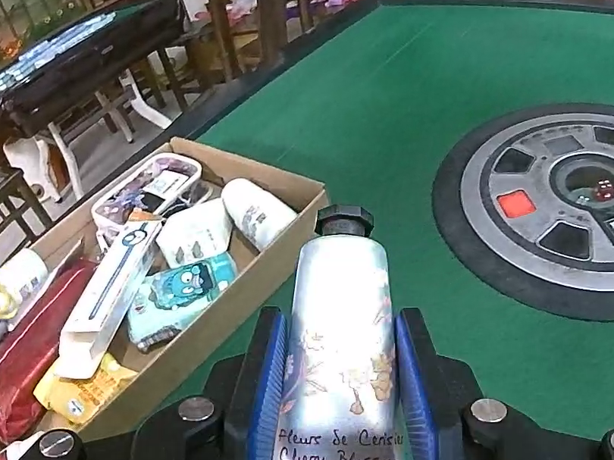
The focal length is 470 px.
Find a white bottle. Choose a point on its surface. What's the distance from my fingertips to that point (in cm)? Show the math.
Where the fingertips would meet: pixel (339, 328), depth ≈ 12.9 cm
White bottle: pixel (259, 214), depth ≈ 29.8 cm
Ahead = object depth − fingertip depth = 29.8 − 12.9 = 16.9 cm
Right of the fingertips ≈ -5.0 cm
Down from the fingertips ≈ -2.7 cm
Straight-line distance = √(ahead² + right² + down²) = √(16.9² + (-5.0)² + (-2.7)²) = 17.8 cm
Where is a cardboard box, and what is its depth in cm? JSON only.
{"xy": [162, 369], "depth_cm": 22.6}
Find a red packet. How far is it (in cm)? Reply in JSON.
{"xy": [7, 406], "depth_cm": 21.8}
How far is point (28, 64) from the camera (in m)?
1.445
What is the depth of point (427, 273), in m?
0.274
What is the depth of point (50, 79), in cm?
138.9
